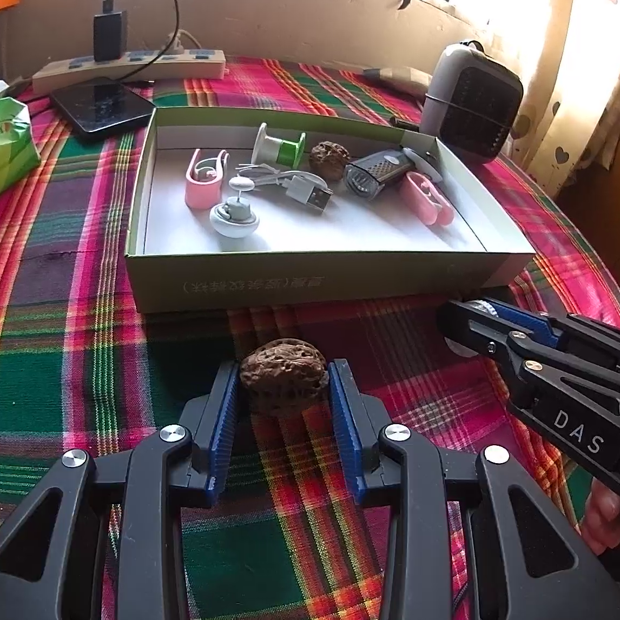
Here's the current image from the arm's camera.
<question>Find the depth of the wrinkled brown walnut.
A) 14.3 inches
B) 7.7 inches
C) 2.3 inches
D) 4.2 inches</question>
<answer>D)</answer>
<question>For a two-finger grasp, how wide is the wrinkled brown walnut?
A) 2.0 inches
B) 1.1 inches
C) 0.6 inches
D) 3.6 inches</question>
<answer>B)</answer>
